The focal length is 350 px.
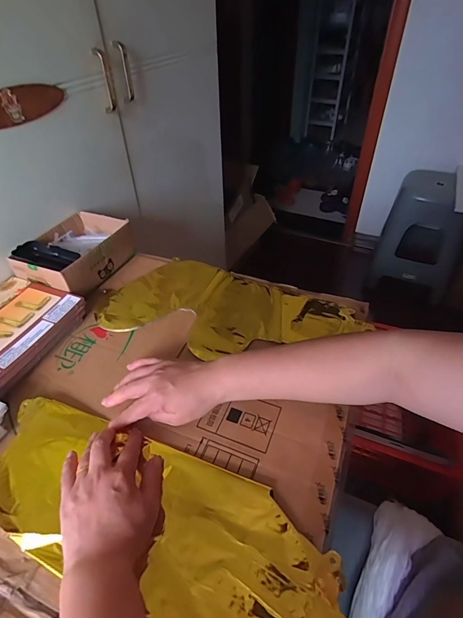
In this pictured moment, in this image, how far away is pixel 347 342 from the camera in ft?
1.26

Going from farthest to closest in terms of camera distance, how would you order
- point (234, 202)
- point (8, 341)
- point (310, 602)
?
point (234, 202) > point (8, 341) > point (310, 602)

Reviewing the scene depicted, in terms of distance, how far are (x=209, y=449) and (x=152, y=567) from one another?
12.5cm

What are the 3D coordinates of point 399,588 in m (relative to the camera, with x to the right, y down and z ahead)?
(0.216, 0.360, 0.445)

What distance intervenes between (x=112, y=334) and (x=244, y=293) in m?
0.23

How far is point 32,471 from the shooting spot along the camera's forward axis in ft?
1.29

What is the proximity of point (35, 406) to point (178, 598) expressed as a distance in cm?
28.1

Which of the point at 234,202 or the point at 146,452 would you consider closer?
the point at 146,452

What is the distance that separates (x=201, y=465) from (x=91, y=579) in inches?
5.82

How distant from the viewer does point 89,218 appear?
70.2 cm

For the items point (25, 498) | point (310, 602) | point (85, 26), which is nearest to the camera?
point (310, 602)

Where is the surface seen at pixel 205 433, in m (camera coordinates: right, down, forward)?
(-0.032, 0.153, 0.426)

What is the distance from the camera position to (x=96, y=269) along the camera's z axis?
630mm

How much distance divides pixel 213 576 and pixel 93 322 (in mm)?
398

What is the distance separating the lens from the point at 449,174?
2221mm

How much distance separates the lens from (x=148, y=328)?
557 mm

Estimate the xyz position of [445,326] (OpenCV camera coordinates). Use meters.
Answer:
(1.224, 0.099, 1.981)

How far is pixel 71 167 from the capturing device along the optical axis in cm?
80.3

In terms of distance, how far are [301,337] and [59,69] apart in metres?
0.66

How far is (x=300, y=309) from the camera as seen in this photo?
0.58 meters

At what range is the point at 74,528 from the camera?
12.29 inches

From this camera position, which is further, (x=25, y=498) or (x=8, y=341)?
(x=8, y=341)

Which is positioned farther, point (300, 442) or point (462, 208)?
point (462, 208)
